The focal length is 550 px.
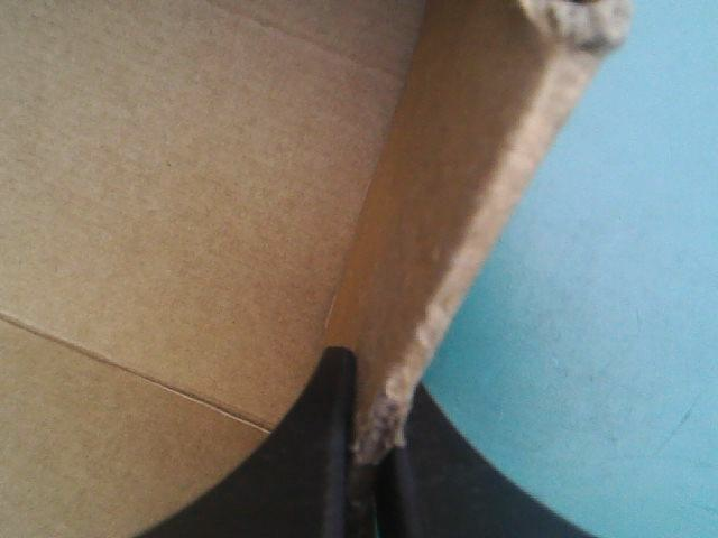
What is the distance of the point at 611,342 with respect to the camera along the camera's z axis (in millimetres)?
297

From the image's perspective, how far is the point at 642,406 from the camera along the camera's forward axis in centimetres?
29.0

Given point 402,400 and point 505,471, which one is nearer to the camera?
point 402,400

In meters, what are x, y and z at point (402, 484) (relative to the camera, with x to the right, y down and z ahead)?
(0.006, 0.031, 0.071)

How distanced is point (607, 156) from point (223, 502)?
0.301 m

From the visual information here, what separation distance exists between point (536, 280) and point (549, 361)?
44 millimetres

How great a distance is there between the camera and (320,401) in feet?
0.307

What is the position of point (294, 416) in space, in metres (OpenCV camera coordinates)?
(-0.010, 0.028, 0.089)

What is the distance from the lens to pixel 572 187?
31.2cm

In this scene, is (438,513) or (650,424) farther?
(650,424)

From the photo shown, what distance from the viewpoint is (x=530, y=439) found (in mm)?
298

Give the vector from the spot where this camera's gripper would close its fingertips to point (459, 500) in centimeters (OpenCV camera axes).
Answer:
(1.1, -0.1, -5.5)

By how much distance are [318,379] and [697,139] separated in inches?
11.37

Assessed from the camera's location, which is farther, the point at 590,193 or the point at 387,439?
the point at 590,193

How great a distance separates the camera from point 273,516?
62 mm

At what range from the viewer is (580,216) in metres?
0.309

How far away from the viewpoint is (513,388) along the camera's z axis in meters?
0.303

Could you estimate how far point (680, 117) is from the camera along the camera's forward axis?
30.6cm

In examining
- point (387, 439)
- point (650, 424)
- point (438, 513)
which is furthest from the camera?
point (650, 424)

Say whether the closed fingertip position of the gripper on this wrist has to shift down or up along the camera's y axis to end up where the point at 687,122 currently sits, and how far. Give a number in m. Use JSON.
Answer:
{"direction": "up", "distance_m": 0.098}

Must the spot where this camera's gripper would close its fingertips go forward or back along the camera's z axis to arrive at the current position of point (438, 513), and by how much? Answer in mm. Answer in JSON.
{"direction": "back", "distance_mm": 59}

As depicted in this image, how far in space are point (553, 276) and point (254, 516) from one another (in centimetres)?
27.3

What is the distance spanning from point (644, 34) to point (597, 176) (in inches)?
3.42

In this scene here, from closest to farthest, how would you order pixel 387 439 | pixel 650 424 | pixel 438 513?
1. pixel 438 513
2. pixel 387 439
3. pixel 650 424

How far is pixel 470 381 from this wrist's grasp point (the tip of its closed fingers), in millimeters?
200

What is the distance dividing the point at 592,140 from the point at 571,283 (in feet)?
0.268

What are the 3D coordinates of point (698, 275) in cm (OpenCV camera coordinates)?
(17.8, 1.7, 29.3)
